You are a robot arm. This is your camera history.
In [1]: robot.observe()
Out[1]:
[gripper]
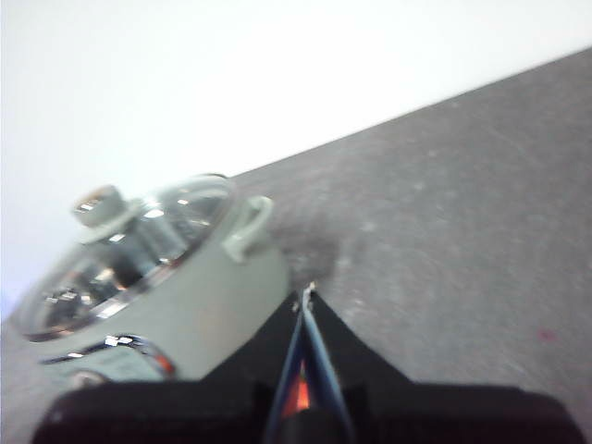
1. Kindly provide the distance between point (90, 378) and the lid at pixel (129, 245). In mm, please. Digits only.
141
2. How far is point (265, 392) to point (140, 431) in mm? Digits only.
20
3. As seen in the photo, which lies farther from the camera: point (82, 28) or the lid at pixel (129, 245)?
point (82, 28)
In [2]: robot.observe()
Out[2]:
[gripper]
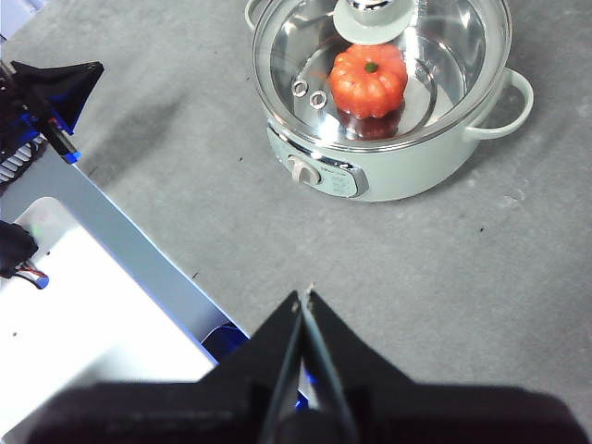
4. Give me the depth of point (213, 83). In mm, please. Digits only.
588
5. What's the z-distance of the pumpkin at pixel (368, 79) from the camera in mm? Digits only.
412
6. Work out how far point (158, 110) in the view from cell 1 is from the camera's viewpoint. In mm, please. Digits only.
879
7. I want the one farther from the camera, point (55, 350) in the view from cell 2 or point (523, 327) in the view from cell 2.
point (55, 350) in the view from cell 2
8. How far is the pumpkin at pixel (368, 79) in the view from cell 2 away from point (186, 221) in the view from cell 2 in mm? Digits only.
277
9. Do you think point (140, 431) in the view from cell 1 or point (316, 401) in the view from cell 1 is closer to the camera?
point (140, 431) in the view from cell 1
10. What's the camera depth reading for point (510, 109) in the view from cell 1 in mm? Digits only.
593
